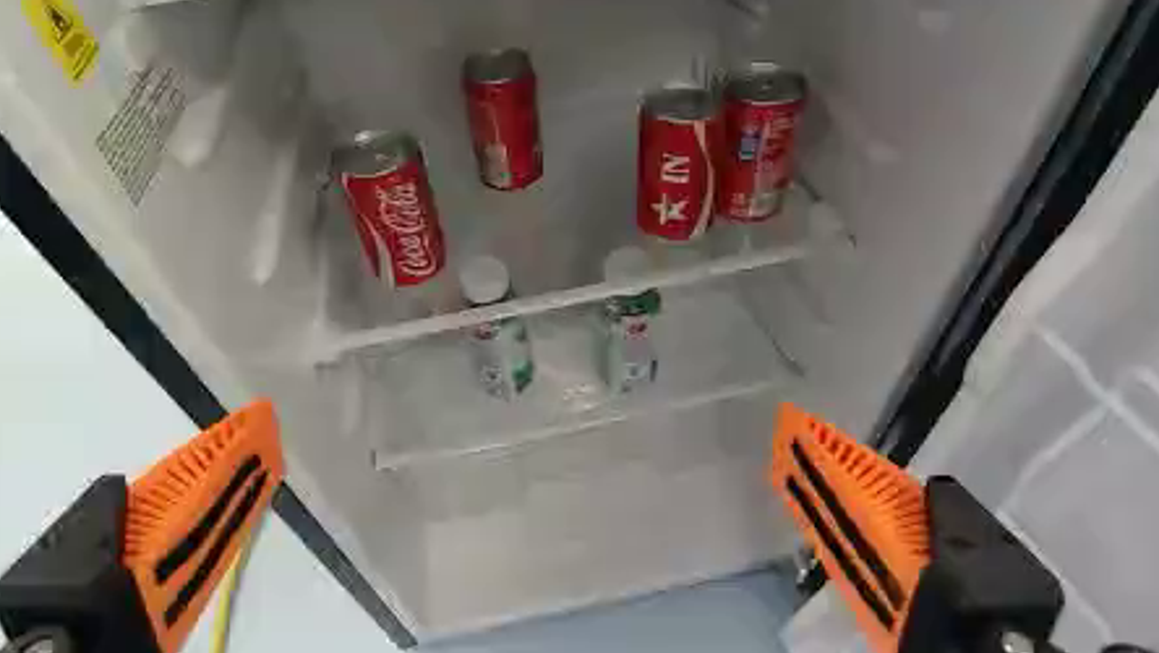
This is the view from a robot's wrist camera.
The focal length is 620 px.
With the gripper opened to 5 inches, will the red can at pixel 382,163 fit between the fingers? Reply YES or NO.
YES
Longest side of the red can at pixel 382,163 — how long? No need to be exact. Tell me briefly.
I make the red can at pixel 382,163 about 4 inches.
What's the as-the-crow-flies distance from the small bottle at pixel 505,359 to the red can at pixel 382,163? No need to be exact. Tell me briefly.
It's about 9 inches.
